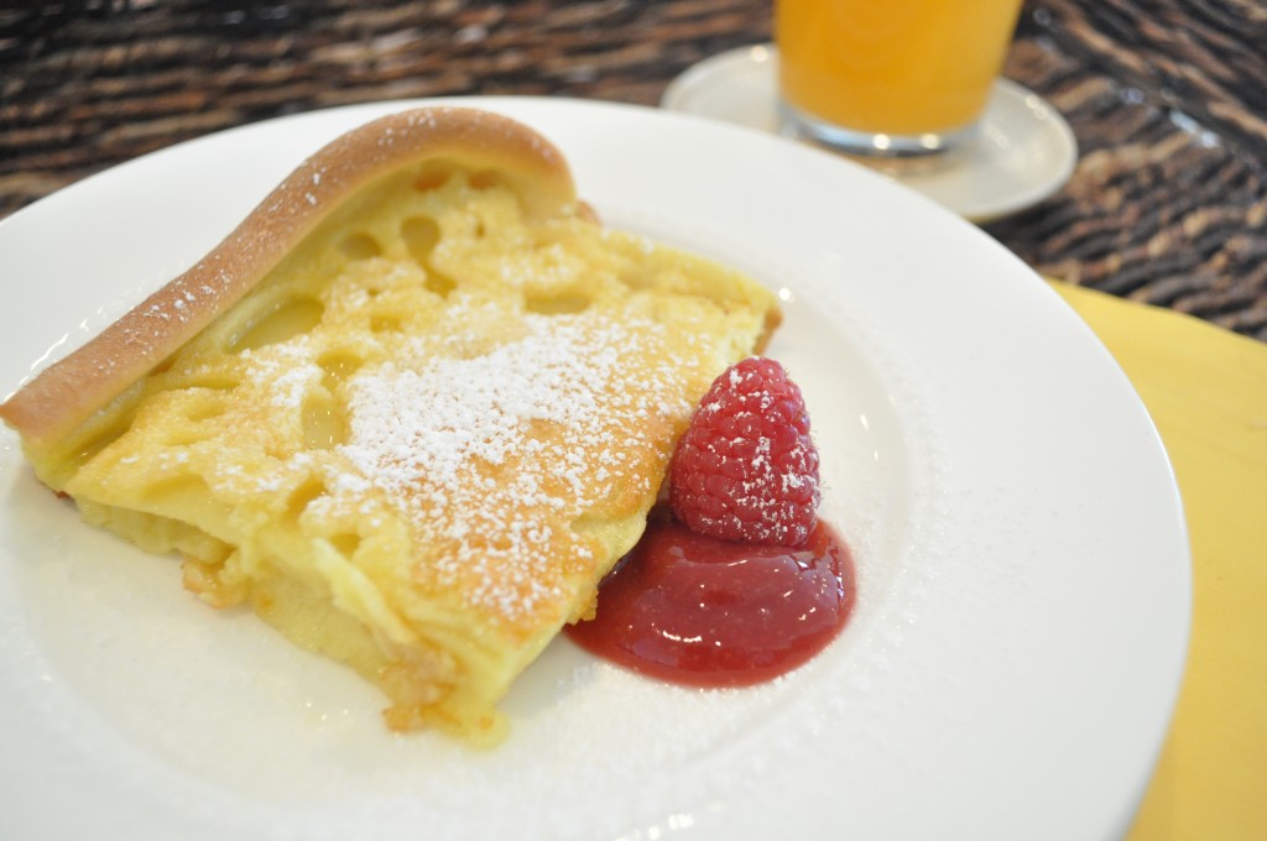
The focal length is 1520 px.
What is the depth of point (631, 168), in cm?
32.6
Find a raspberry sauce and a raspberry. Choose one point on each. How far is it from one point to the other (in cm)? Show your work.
Raspberry sauce: at (719, 606), depth ~ 23.7 cm
Raspberry: at (747, 460), depth ~ 24.6 cm
Difference in the image plane ~ 2.3 cm
Depth difference = 24.6 - 23.7 = 0.9 cm
Straight-line distance = sqrt(difference in the image plane**2 + depth difference**2) = sqrt(2.3**2 + 0.9**2) = 2.5 cm
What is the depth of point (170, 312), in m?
0.25
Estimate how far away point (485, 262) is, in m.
0.29
